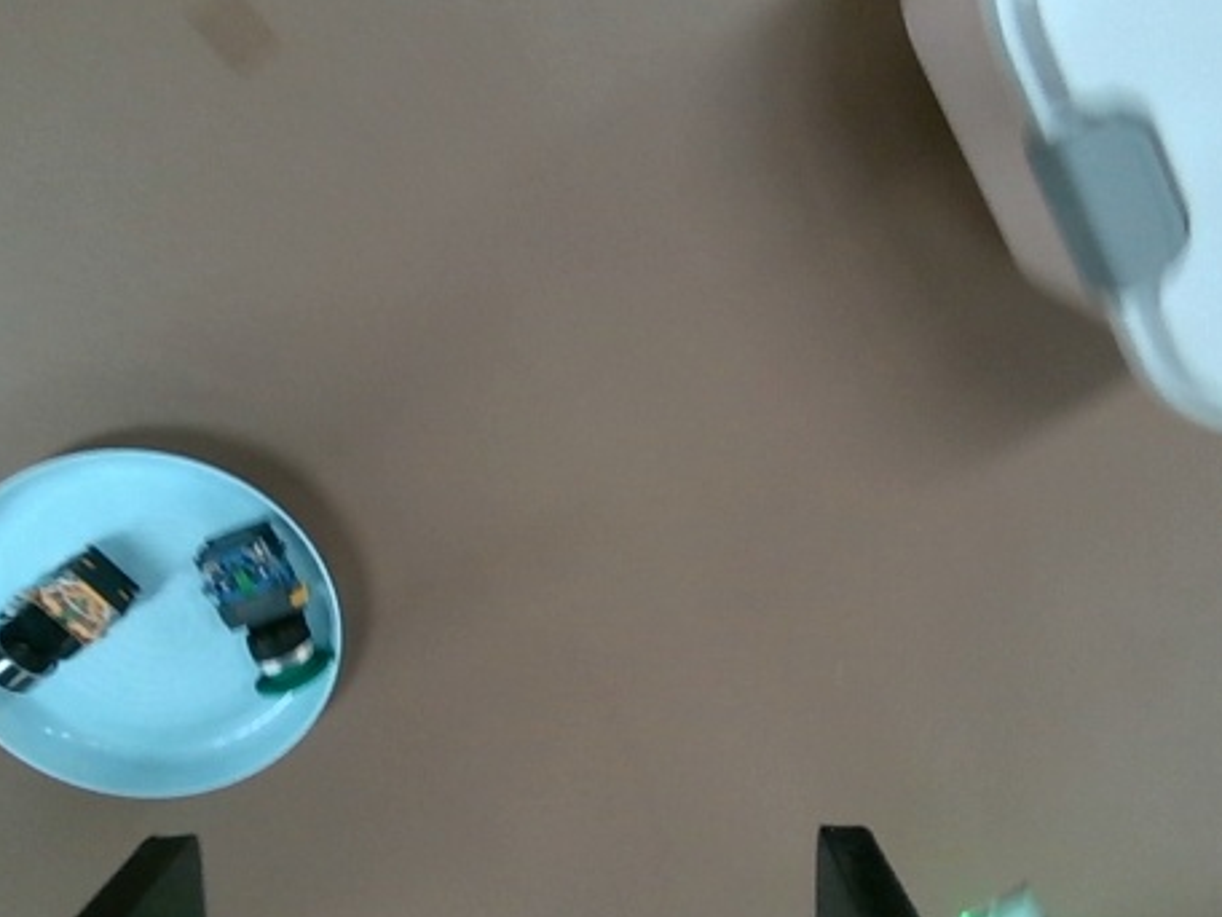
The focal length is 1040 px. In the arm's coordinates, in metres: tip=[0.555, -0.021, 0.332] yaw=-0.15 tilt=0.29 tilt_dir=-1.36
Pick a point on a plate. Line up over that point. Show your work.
Plate: pixel (154, 714)
Where the gripper would land: (478, 334)
Gap right in the image ≈ -0.178 m
Gap up in the image ≈ -0.191 m
Image right, in the arm's axes = (cos(yaw), sin(yaw)) = (cos(-0.15), sin(-0.15)) = (0.989, -0.149)
Image up, in the arm's axes = (-sin(yaw), cos(yaw)) = (0.149, 0.989)
Move = gap right × image right + gap up × image up = -0.178 × (0.989, -0.149) + (-0.191) × (0.149, 0.989) = (-0.205, -0.162) m
New position = tip + move = (0.555, -0.021) + (-0.205, -0.162) = (0.350, -0.183) m
Length of the move = √((-0.205)² + (-0.162)²) = 0.261 m
Lined up before moving (within 0.02 m)? 0.261 ≥ 0.02, so no
